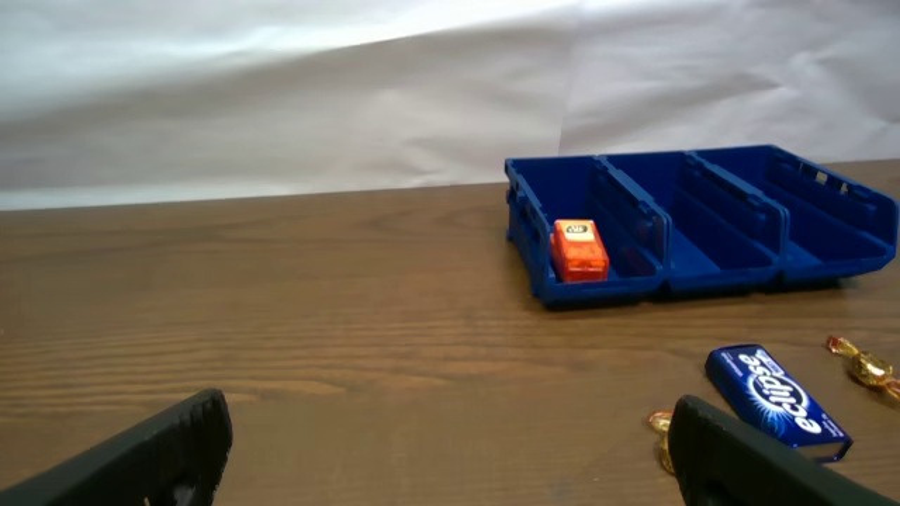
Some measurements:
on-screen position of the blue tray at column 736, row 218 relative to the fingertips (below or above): Above.
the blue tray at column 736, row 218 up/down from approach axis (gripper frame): Down 8.0 cm.
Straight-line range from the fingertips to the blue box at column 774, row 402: 27.4 cm.
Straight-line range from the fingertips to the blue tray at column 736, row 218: 41.6 cm.
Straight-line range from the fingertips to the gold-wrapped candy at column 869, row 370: 36.4 cm.
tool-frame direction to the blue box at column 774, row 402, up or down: Down.
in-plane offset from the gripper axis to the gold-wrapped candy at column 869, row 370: Right 28.1 cm and down 13.4 cm.
